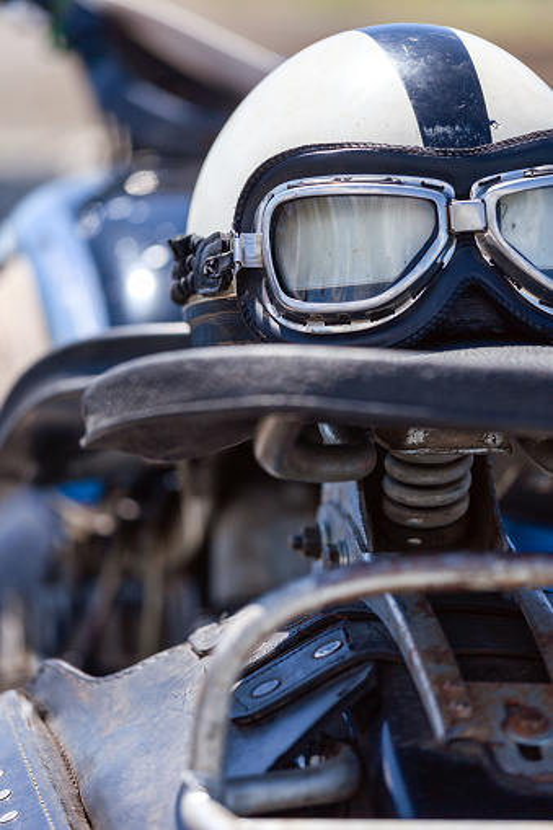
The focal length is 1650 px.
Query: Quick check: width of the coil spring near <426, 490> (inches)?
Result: 1.4 inches
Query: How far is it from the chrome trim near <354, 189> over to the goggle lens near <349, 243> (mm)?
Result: 21 millimetres
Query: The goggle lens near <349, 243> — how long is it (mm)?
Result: 64 millimetres
